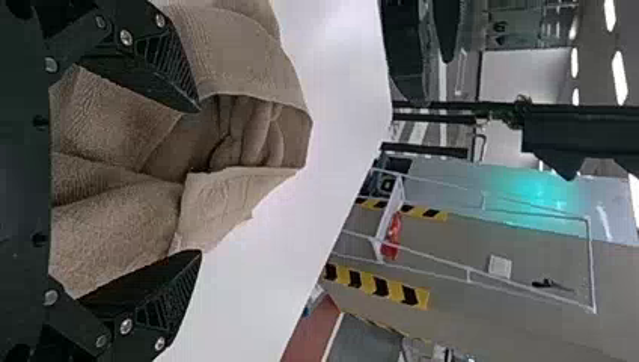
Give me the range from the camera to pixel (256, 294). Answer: about 44.8 centimetres
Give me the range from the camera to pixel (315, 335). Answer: about 256.3 centimetres
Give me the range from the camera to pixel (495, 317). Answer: about 182.1 centimetres
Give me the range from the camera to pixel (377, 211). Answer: about 251.5 centimetres
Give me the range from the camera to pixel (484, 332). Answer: about 194.9 centimetres
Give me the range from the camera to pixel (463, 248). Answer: about 214.3 centimetres
